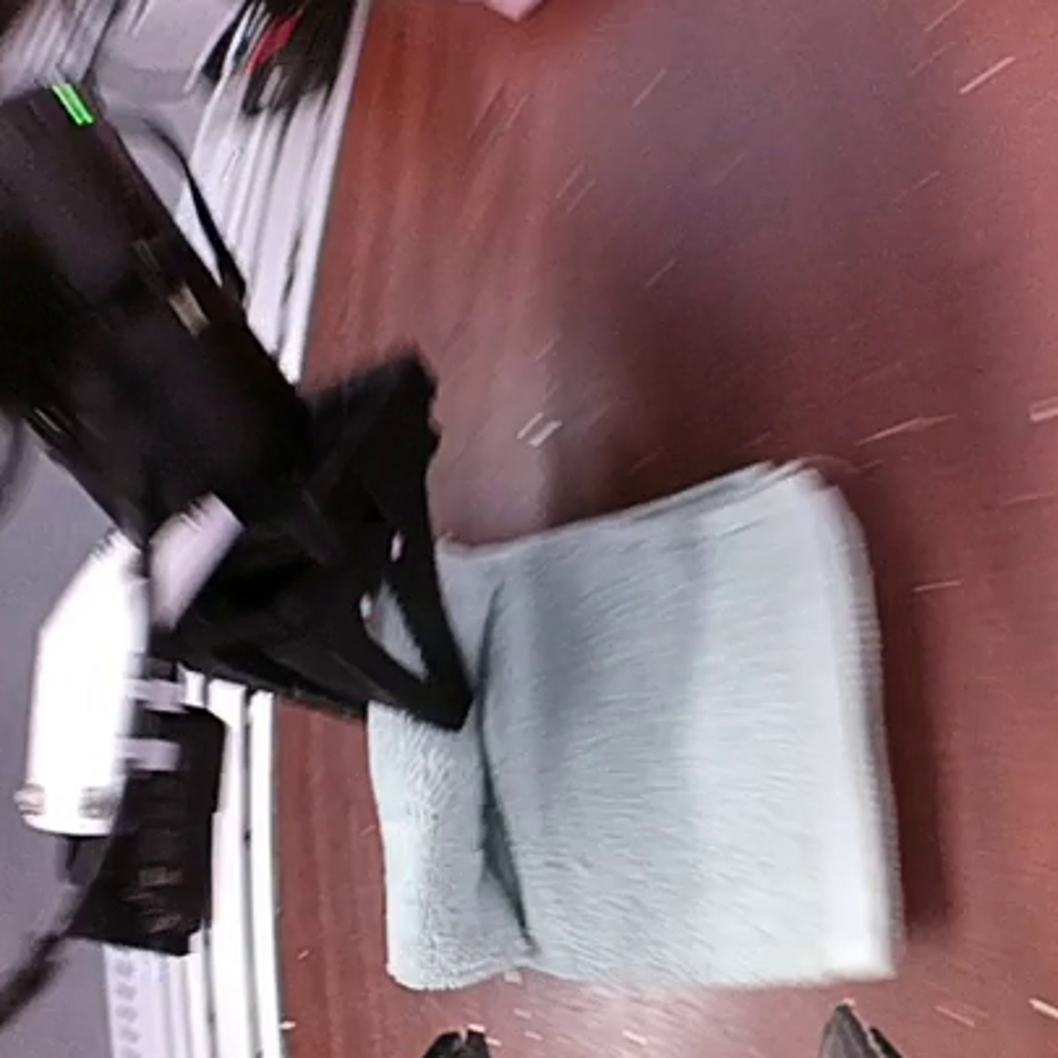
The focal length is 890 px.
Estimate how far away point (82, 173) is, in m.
0.136
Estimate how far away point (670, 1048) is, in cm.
23.6
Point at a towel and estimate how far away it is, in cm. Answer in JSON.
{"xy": [657, 808], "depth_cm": 23.5}
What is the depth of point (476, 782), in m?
0.253
